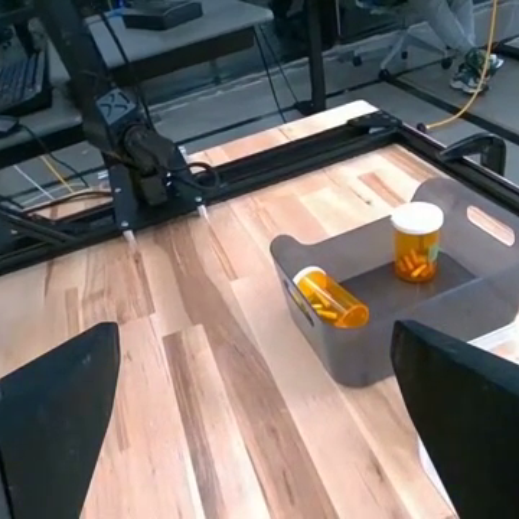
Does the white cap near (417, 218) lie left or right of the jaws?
right
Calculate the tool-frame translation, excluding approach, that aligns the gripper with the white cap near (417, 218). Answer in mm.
177 millimetres to the right and 63 millimetres down
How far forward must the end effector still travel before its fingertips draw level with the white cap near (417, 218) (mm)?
~329 millimetres
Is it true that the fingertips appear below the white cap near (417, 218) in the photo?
yes
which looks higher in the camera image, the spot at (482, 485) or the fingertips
the fingertips
